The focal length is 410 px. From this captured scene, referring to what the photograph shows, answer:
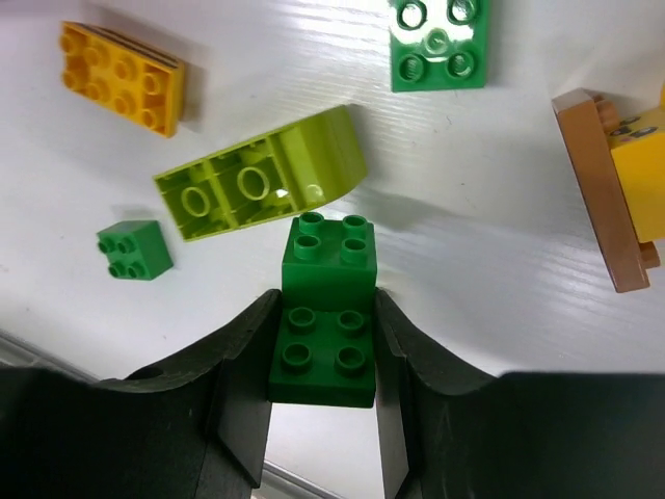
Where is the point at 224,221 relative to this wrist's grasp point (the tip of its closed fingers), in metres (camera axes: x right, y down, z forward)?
(-0.044, -0.030, 0.024)

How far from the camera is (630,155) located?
11.6 cm

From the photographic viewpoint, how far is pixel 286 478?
31.3 cm

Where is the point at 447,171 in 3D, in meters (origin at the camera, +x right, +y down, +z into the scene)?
(0.043, -0.031, 0.168)

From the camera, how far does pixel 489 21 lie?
0.140 meters

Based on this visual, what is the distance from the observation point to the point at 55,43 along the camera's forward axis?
0.703 ft

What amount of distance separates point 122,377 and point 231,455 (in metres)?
0.315

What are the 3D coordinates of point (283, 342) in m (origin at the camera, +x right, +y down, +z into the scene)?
(-0.018, 0.030, 0.128)

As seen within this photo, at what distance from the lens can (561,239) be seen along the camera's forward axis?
162 mm

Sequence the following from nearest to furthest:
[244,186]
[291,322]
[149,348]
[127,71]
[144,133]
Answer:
[291,322] < [244,186] < [127,71] < [144,133] < [149,348]

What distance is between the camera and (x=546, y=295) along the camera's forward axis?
0.175m

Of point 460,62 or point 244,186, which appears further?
point 244,186

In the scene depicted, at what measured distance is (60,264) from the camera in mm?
302

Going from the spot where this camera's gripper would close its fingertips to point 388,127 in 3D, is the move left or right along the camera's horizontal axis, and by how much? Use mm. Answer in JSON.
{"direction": "right", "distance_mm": 25}

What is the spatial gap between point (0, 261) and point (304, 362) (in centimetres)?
34.7

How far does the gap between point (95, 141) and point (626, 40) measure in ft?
0.842

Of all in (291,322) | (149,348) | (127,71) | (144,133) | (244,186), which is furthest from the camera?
(149,348)

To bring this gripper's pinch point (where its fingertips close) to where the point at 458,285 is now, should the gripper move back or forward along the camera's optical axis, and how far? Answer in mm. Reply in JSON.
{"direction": "forward", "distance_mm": 39}

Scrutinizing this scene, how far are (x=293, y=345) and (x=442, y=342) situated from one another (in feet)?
0.351

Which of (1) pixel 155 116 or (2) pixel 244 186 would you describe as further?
(1) pixel 155 116

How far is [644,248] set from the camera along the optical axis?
12.9 centimetres

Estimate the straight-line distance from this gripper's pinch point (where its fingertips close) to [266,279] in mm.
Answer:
89

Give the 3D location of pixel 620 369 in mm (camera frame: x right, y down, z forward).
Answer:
(122, 54, 176)

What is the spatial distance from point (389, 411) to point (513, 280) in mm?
114

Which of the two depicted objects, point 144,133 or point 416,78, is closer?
point 416,78

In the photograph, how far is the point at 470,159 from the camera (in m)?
0.162
